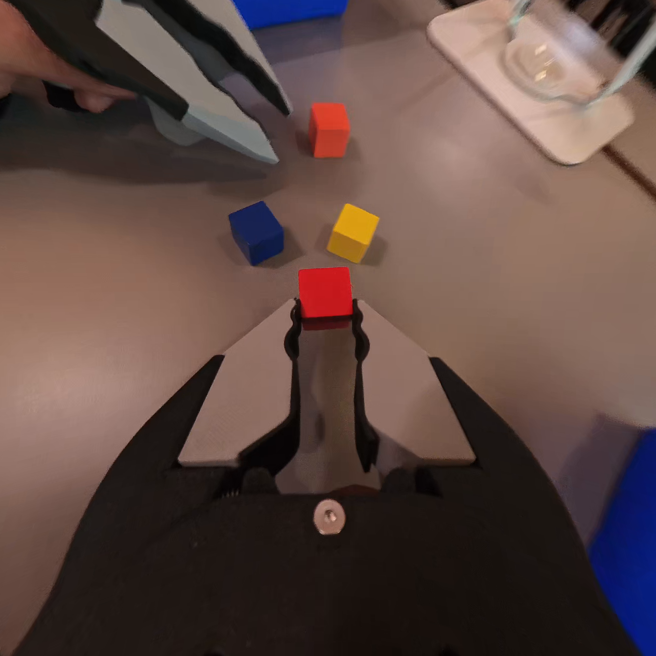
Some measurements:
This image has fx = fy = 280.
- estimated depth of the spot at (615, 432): 8.1 in
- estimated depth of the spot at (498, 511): 2.1 in
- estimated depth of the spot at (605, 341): 9.0 in
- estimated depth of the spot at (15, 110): 7.5 in
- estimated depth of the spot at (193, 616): 1.5 in
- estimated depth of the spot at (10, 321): 6.1 in
